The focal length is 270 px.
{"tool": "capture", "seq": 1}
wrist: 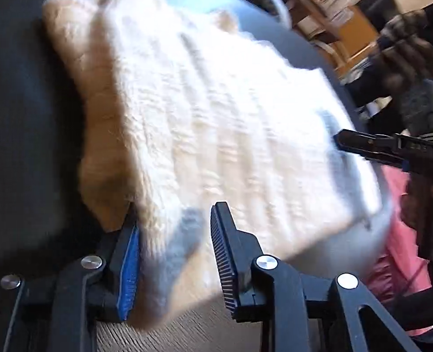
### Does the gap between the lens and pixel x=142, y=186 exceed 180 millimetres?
No.

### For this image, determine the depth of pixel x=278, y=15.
The depth is 686 millimetres.

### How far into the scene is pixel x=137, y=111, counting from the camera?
129 millimetres.

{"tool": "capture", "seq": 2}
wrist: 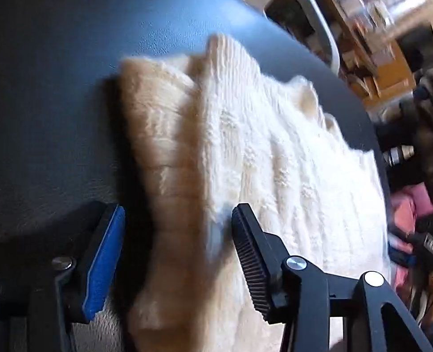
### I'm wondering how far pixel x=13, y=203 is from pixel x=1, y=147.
Somewhere around 27 millimetres.

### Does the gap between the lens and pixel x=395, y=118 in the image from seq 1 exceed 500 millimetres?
Yes.

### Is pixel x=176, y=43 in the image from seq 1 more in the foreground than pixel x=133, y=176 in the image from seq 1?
No.

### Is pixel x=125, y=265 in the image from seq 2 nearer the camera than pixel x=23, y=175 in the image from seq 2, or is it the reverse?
The closer one is pixel x=23, y=175 in the image from seq 2.

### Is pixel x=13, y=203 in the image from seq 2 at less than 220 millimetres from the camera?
Yes.

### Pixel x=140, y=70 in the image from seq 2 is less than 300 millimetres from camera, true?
Yes.

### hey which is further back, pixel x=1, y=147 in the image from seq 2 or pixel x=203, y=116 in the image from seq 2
Pixel x=203, y=116 in the image from seq 2, it's more distant.

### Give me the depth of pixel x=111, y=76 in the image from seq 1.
It's about 130 millimetres away.

